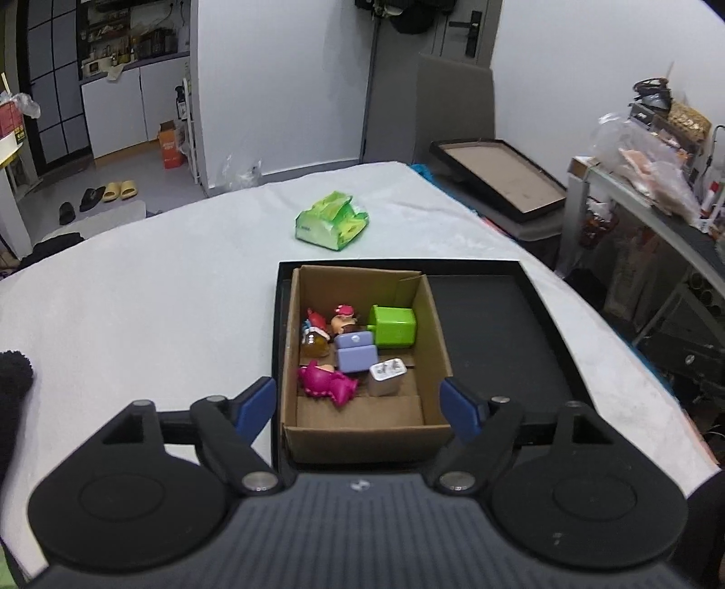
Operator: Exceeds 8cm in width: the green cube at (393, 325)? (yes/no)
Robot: No.
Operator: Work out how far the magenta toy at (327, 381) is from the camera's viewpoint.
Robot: Around 35.3cm.
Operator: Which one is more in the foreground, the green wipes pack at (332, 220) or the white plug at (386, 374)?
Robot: The white plug.
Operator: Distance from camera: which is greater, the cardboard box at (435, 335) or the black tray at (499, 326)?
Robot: The black tray.
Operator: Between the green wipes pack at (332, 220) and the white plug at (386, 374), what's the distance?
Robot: Around 31.8cm.
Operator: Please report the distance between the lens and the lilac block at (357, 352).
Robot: Around 36.5cm.
